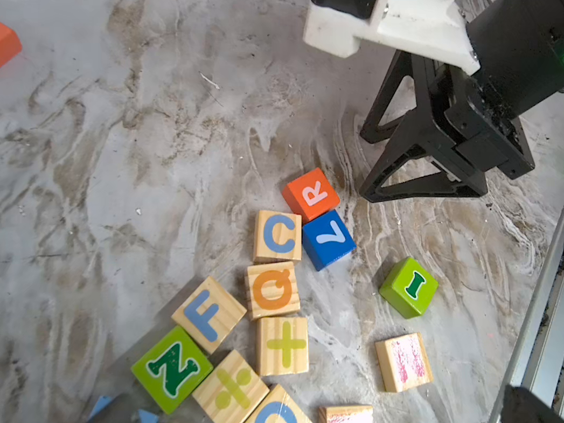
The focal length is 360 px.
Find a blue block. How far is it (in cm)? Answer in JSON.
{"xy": [328, 243], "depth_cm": 24.6}
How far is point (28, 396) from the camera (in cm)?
17.5
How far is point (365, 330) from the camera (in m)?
0.248
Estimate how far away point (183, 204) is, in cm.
23.6
